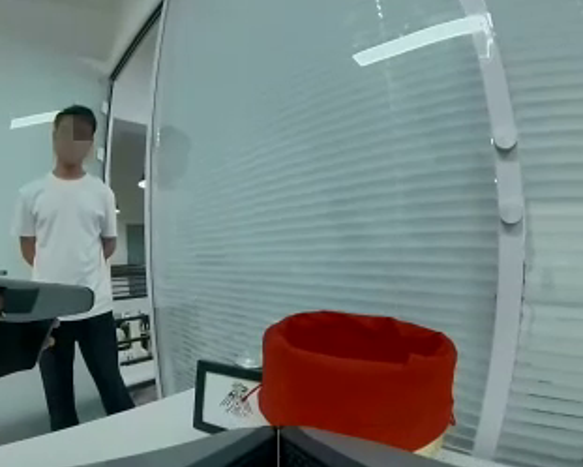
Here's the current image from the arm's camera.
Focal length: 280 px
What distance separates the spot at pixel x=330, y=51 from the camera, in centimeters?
Estimated at 52.9 centimeters.
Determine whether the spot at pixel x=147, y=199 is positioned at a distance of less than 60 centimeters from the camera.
no
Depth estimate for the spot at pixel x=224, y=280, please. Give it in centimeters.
Looks like 70.9 centimeters.
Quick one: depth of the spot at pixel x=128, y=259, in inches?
About 79.5 inches.
